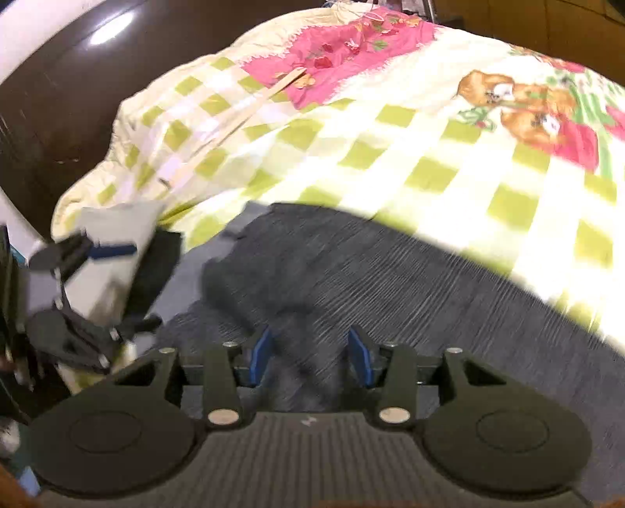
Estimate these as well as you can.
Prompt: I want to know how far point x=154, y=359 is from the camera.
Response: 7.7 centimetres.

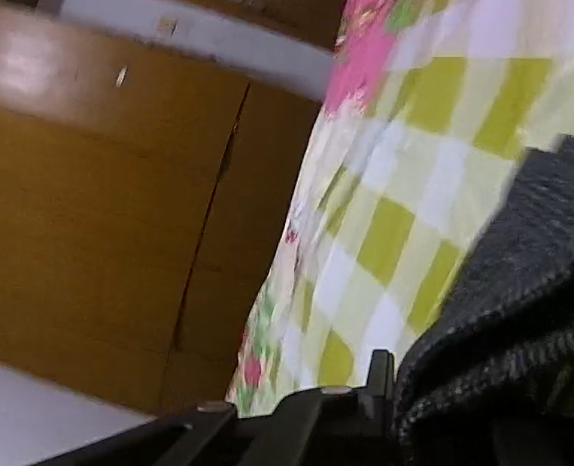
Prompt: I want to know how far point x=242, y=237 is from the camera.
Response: 244.7 centimetres.

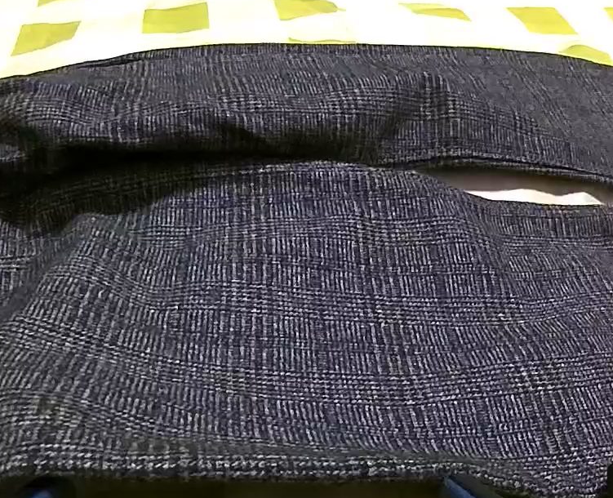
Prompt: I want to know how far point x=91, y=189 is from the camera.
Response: 25.5 centimetres.

